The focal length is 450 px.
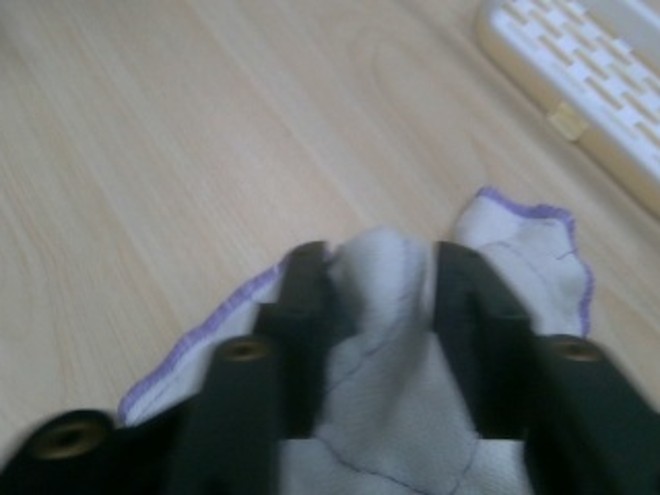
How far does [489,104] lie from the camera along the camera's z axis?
0.22 meters

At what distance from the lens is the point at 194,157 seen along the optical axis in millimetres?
193

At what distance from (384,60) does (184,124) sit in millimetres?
102

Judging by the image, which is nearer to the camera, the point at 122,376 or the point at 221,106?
the point at 122,376

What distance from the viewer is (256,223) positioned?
182 millimetres

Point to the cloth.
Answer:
(382, 271)

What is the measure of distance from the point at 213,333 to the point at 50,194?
90 mm

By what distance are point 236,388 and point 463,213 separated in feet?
0.50

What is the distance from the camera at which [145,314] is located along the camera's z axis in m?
0.17

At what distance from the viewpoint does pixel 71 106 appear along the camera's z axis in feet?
0.65

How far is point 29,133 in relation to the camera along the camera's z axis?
0.19 metres

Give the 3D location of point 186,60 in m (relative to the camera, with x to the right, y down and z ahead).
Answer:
(-0.068, -0.088, 0.213)

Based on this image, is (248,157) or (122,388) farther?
(248,157)

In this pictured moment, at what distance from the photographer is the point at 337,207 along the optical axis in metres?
0.19

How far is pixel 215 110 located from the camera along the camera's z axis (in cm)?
20.3

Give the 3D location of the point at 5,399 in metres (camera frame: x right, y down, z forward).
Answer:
(-0.109, 0.051, 0.151)

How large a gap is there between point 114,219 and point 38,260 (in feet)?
0.10
